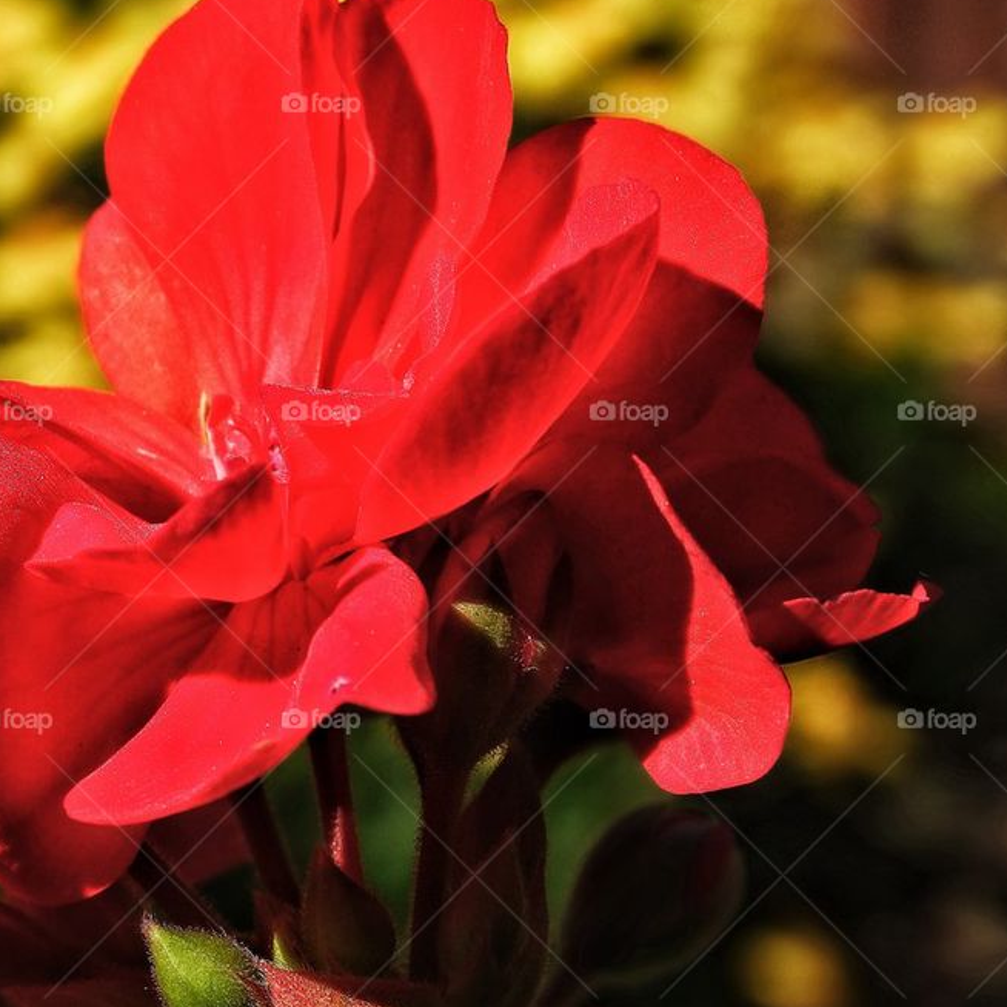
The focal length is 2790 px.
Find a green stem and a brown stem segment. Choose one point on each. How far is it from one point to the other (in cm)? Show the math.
Green stem: at (431, 869), depth ≈ 16.1 cm
Brown stem segment: at (336, 799), depth ≈ 16.5 cm
Offset in the image plane ≈ 0.6 cm
Depth offset = 16.5 − 16.1 = 0.4 cm
Total distance = √(offset in the image plane² + depth offset²) = √(0.6² + 0.4²) = 0.7 cm
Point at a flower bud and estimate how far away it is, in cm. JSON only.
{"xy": [652, 896], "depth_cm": 17.9}
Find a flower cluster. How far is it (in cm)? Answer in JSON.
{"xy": [260, 539], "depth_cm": 14.6}
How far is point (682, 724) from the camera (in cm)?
15.3
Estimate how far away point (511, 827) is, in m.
0.162
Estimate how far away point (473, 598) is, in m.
0.152
